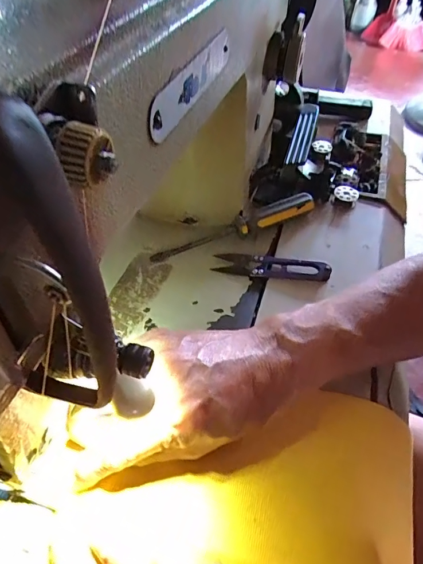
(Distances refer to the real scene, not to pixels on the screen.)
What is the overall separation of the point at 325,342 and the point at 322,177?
0.25 m

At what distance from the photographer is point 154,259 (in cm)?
36.7

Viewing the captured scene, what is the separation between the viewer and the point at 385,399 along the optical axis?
0.29 meters

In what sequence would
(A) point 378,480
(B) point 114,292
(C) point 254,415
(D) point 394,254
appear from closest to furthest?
(C) point 254,415
(A) point 378,480
(B) point 114,292
(D) point 394,254

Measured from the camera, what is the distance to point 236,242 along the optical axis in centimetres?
38.4

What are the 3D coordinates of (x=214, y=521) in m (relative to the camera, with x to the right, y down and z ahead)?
(0.001, 0.132, 0.226)

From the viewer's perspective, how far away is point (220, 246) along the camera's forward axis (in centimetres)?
38.1

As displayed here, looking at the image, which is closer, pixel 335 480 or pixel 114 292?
pixel 335 480

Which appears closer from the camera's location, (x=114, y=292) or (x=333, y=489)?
(x=333, y=489)

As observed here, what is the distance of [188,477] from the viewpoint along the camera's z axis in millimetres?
241

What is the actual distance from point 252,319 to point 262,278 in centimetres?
4.5

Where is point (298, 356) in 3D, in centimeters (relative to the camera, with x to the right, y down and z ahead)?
(5.2, 4.5, 24.6)

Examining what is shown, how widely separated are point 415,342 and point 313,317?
7.7 centimetres

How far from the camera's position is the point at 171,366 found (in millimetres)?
214

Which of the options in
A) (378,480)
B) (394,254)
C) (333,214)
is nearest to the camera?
(378,480)

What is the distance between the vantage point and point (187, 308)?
1.103 ft

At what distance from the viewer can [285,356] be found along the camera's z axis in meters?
0.25

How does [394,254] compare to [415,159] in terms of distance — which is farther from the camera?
[415,159]

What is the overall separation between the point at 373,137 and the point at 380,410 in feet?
1.24

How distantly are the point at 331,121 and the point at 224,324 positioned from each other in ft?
1.21

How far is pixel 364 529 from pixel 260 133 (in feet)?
1.06

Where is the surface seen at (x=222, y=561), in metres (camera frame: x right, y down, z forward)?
(0.006, 0.146, 0.214)

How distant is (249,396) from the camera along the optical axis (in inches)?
8.95
